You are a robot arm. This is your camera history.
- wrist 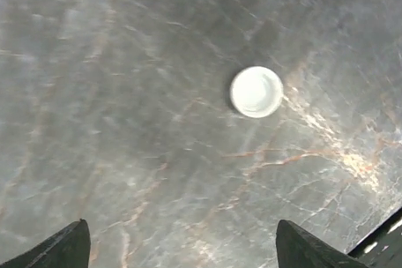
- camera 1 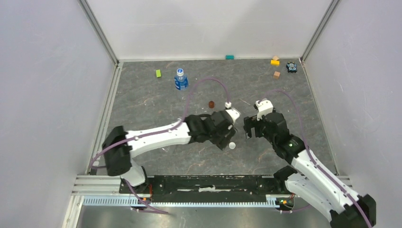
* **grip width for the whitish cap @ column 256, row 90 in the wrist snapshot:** 3.4 cm
